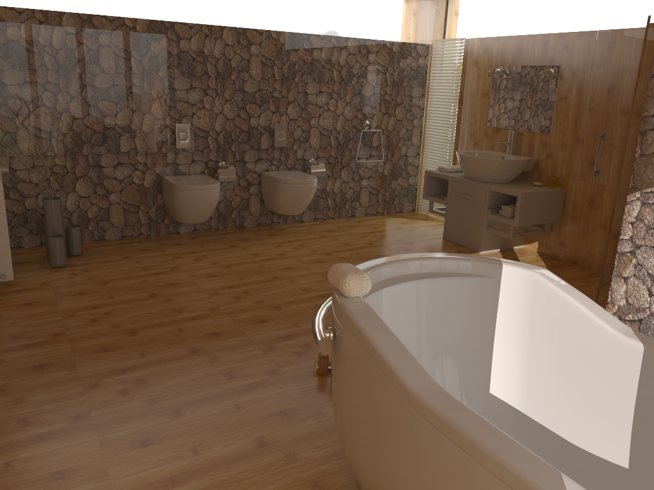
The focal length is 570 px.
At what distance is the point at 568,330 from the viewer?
6.23 feet

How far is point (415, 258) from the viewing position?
6.91 feet

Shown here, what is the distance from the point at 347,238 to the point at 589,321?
3.22 m

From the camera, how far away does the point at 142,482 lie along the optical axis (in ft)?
6.19

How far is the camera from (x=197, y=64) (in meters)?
4.56

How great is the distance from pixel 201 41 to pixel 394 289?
330 centimetres

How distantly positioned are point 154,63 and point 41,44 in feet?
2.59

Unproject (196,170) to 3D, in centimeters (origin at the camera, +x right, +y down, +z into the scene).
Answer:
(-110, -63, 478)

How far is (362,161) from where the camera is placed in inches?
215

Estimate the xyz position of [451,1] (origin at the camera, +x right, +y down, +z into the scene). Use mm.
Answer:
(1223, -2398, 5575)

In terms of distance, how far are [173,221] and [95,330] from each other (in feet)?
6.35

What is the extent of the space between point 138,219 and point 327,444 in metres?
3.11

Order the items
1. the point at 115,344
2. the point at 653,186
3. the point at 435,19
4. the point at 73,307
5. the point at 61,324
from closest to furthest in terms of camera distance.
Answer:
the point at 653,186 → the point at 115,344 → the point at 61,324 → the point at 73,307 → the point at 435,19

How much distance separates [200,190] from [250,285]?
101 cm

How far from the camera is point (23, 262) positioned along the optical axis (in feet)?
13.1

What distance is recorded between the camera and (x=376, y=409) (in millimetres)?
1523

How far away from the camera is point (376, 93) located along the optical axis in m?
5.47

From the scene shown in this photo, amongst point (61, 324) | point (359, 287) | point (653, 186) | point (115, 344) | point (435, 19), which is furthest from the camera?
point (435, 19)

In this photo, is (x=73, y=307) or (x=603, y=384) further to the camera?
(x=73, y=307)

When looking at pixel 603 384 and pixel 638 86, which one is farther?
pixel 638 86

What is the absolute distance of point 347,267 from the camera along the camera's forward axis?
173 centimetres

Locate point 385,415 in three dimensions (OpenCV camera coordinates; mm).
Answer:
(153, 448, 1485)

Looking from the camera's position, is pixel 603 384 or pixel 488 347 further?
pixel 488 347
